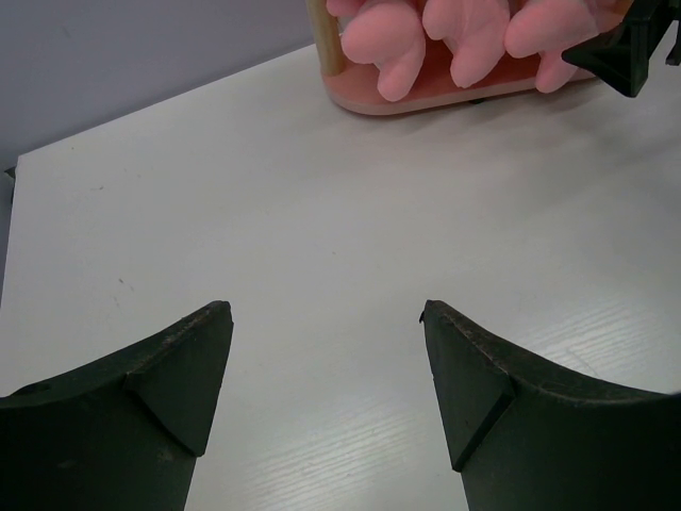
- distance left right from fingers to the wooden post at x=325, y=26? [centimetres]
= left: 1.3
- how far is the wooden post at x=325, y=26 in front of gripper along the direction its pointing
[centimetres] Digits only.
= 41.7
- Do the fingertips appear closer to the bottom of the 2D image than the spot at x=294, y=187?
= yes
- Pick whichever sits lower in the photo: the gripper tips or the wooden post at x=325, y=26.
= the gripper tips
